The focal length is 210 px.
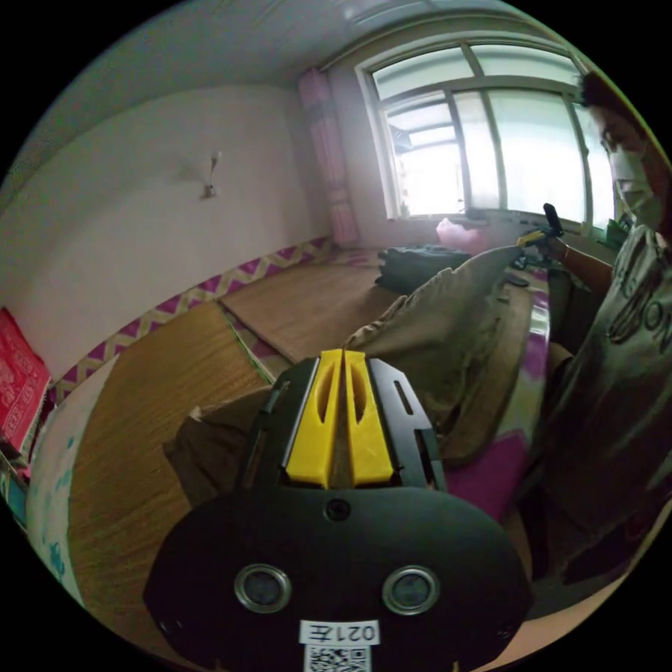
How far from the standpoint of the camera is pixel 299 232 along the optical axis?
270.9 centimetres

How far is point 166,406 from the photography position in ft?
2.155

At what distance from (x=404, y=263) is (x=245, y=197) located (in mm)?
2140

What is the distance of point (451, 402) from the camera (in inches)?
17.99

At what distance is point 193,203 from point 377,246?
2.300 metres

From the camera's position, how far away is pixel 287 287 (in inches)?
69.80

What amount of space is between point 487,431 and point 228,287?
102.00 inches

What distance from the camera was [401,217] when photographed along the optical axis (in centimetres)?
233.1

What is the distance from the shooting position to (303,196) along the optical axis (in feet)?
8.394

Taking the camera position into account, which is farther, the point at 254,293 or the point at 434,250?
the point at 254,293

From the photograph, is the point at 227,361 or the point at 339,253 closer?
the point at 227,361

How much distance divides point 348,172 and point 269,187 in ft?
3.464

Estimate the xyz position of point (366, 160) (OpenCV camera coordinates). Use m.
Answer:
(0.361, -2.243, 2.140)

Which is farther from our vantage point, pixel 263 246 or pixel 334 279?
pixel 263 246

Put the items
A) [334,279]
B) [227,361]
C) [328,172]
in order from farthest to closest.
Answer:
1. [328,172]
2. [334,279]
3. [227,361]

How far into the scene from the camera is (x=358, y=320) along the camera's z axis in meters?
1.002

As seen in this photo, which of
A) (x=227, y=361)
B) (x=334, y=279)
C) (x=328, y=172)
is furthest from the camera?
(x=328, y=172)

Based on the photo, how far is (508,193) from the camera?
144.1 centimetres

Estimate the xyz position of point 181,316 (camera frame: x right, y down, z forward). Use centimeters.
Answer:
(-155.4, -21.1, 179.4)

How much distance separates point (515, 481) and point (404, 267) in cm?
106.8

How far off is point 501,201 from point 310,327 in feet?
7.756

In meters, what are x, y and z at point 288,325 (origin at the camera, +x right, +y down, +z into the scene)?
(-0.254, -0.060, 1.113)

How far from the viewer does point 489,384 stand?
1.615 feet
